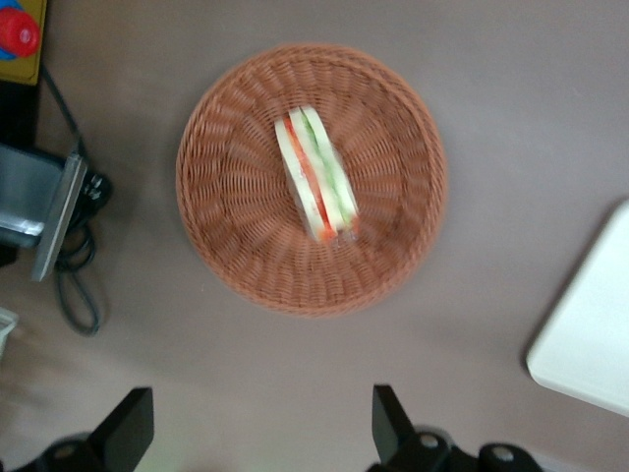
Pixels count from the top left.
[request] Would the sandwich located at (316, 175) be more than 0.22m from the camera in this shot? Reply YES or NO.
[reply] YES.
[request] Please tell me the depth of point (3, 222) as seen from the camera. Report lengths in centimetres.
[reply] Approximately 42.4cm.
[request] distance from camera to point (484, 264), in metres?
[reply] Approximately 0.479m.
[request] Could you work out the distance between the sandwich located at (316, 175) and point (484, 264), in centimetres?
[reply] Approximately 25.5cm.
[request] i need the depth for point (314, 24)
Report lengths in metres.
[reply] Approximately 0.414m.
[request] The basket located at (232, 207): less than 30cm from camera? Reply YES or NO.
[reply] NO.
